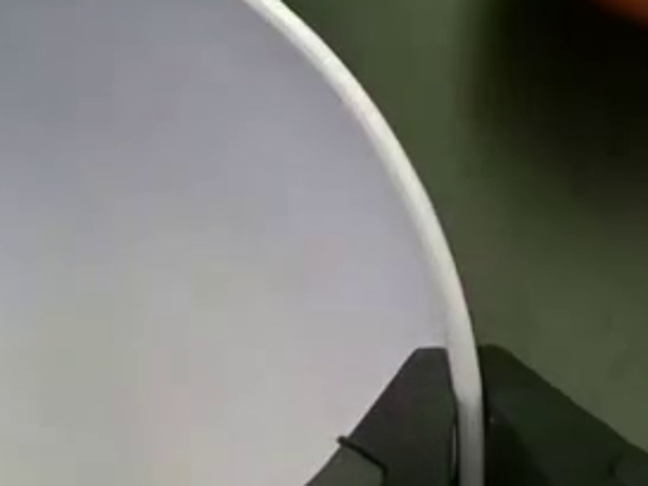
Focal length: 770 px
Q: Tell me the distance between the camera and the pale lavender bowl at (27, 269). (in centimeters)
A: 15.6 cm
Q: Tell me the distance between the pale lavender bowl at (27, 269) and the spot at (383, 314). (in centimeters)
A: 7.5 cm
Q: Please compute the straight-line distance between the spot at (459, 1) and the spot at (210, 53). (in centimeters)
A: 12.7 cm
